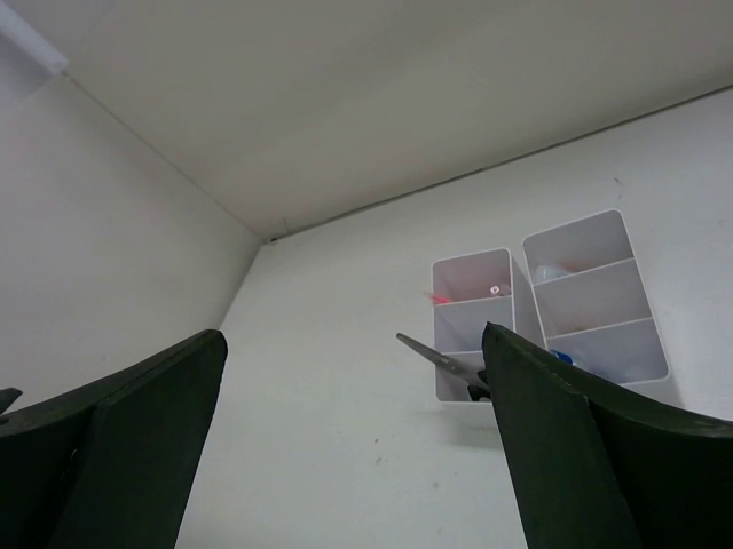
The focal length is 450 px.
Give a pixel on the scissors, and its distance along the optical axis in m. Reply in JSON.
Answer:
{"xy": [436, 355], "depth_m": 0.489}

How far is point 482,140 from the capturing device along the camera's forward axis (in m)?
0.776

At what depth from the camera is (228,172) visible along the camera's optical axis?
3.360 ft

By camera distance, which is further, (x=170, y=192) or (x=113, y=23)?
(x=170, y=192)

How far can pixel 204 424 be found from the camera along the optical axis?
130 millimetres

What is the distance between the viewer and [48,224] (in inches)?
33.12

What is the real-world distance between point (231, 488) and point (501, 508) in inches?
16.77

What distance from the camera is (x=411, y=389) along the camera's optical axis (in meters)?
0.603

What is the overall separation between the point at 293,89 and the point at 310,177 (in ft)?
0.674

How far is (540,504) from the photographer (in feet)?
0.333

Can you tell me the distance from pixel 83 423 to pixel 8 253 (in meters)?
0.918

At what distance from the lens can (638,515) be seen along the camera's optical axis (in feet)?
0.213

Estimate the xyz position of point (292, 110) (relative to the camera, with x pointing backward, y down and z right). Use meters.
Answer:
(-0.835, -0.310, -0.141)

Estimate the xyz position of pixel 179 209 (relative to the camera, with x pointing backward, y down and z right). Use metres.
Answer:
(-1.057, -0.160, -0.445)

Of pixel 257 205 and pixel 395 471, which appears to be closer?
pixel 395 471

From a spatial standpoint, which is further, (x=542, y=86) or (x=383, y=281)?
(x=383, y=281)

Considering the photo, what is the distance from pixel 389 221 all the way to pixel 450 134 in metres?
0.198

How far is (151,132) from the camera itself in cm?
98.6
